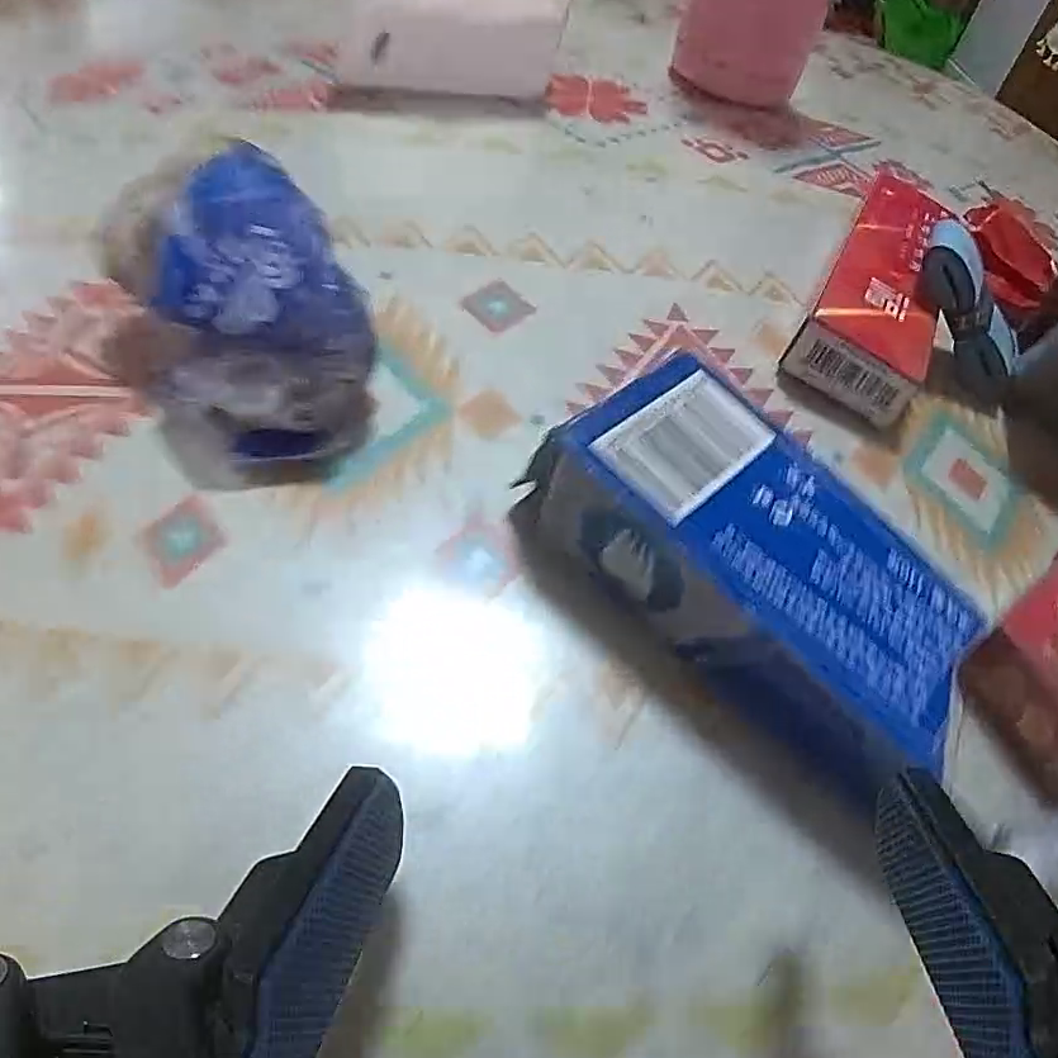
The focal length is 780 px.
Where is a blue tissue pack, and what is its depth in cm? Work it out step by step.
Pixel: (698, 515)
Endpoints: (577, 415), (949, 730)
Apparent span = √((949 − 577)² + (730 − 415)²) = 487 px
Physical span ≈ 10.0 cm
Distance = focal length × physical span ÷ apparent span = 780 × 10.0 ÷ 487 = 16.0 cm
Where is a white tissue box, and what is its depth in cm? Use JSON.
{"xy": [439, 28], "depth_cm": 25.3}
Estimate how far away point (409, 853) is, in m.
0.139
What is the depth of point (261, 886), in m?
0.081
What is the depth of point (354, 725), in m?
0.148
